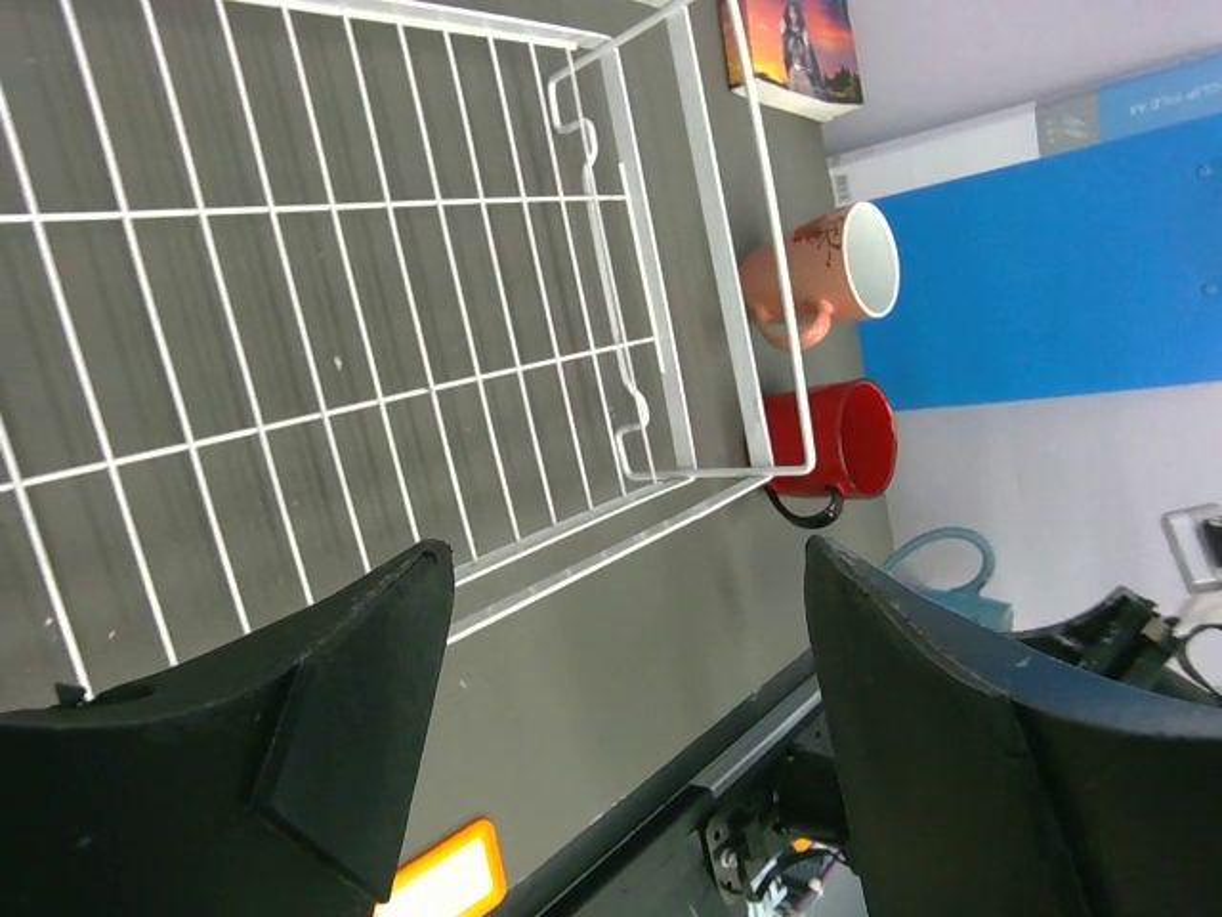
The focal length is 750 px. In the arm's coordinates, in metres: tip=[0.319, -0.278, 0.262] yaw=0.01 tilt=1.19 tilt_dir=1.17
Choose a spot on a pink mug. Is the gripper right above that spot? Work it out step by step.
Pink mug: pixel (842, 256)
Where the gripper would land: (236, 561)
Gap right in the picture ≈ 0.334 m
Gap up in the picture ≈ 0.206 m
Picture right, in the arm's axes = (cos(yaw), sin(yaw)) = (cos(0.01), sin(0.01)) = (1.000, 0.010)
Picture up, in the arm's axes = (-sin(yaw), cos(yaw)) = (-0.010, 1.000)
Move = gap right × picture right + gap up × picture up = 0.334 × (1.000, 0.010) + 0.206 × (-0.010, 1.000) = (0.332, 0.209) m
New position = tip + move = (0.319, -0.278) + (0.332, 0.209) = (0.651, -0.069) m
Length of the move = √(0.332² + 0.209²) = 0.392 m
Lined up (within 0.02 m)? 0.392 ≥ 0.02, so no
